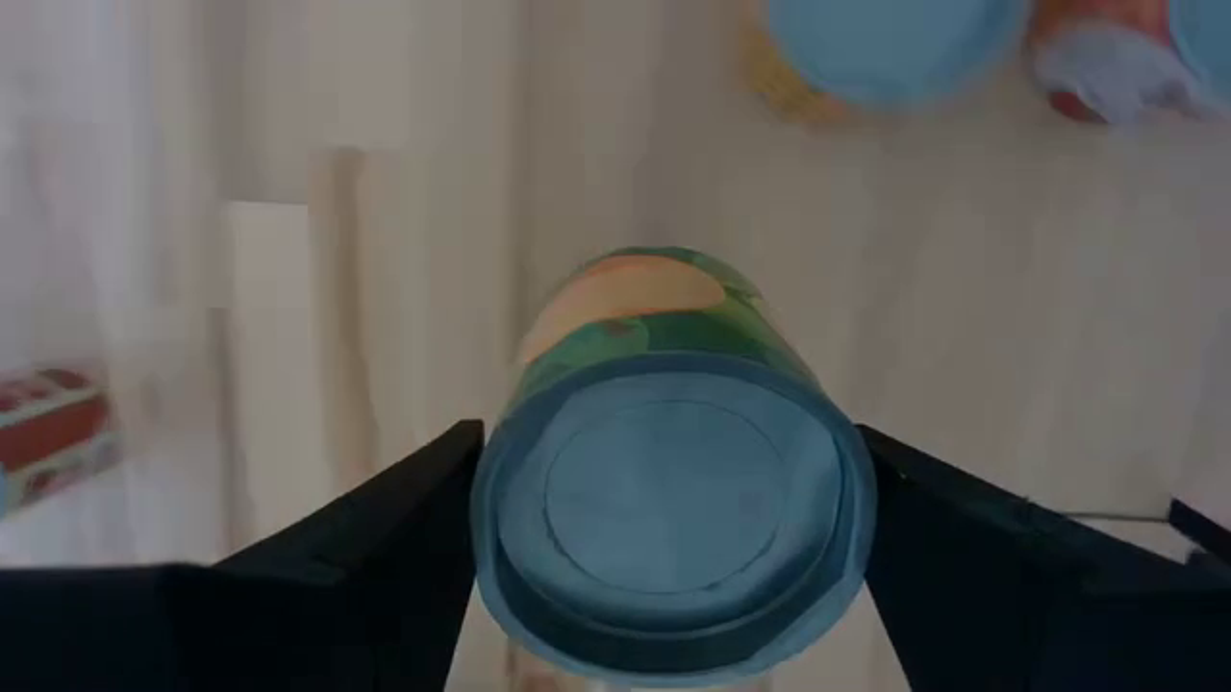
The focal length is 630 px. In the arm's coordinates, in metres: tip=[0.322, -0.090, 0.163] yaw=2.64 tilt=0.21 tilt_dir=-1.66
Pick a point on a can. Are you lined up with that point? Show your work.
Can: pixel (664, 519)
Going straight down, the gripper lands at: (678, 461)
Error right in the image: about -0.002 m
Error up in the image: about -0.002 m
Image right, in the arm's axes = (cos(yaw), sin(yaw)) = (cos(2.64), sin(2.64)) = (-0.877, 0.481)
Image up, in the arm's axes = (-sin(yaw), cos(yaw)) = (-0.481, -0.877)
Move = error right * image right + error up * image up = -0.002 * (-0.877, 0.481) + (-0.002) * (-0.481, -0.877) = (0.003, 0.001) m
Goal = tip + move = (0.322, -0.090) + (0.003, 0.001) = (0.325, -0.089) m
Length of the move = sqrt(0.003^2 + 0.001^2) = 0.003 m
Lined up (within 0.02 m)? 0.003 < 0.02, so yes
